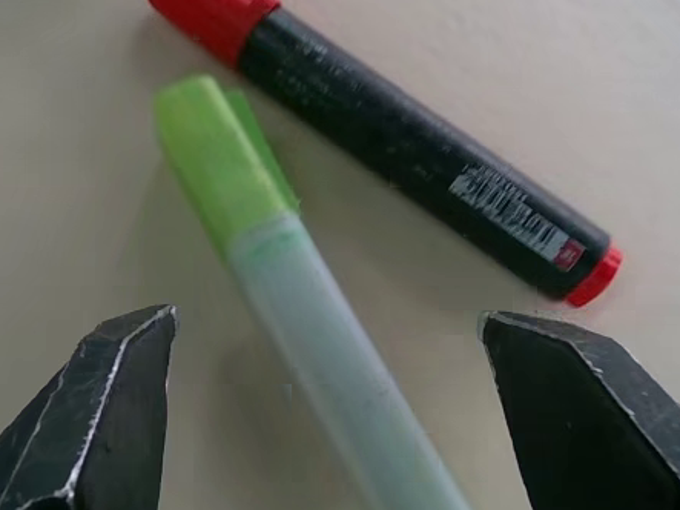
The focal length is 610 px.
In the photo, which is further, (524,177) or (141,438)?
(524,177)

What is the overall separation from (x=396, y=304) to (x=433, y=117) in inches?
1.59

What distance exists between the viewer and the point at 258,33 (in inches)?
5.02

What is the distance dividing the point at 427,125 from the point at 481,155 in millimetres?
13

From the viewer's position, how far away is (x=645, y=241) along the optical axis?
140 mm

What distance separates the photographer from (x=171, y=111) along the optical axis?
4.64 inches

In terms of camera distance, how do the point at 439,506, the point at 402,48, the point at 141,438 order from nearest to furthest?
the point at 141,438
the point at 439,506
the point at 402,48

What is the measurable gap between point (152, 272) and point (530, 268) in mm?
79

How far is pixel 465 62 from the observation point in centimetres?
14.6

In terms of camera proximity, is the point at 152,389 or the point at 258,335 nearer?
the point at 152,389

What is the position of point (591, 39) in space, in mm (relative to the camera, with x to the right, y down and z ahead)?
(62, -53, 155)

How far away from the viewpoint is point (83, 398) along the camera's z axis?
0.213ft

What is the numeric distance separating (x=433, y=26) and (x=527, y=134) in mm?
34

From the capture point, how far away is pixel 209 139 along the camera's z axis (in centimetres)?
11.7

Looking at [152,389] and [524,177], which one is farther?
[524,177]

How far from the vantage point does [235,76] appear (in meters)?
0.135

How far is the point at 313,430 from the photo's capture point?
0.114 m

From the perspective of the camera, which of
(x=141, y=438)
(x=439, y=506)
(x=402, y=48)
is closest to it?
(x=141, y=438)

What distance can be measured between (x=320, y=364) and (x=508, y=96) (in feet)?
0.261

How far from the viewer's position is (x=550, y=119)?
14.5cm

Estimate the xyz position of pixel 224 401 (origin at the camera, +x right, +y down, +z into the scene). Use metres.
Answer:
(-0.022, 0.027, 0.112)

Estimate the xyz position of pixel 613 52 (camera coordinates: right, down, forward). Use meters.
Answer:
(0.067, -0.050, 0.156)
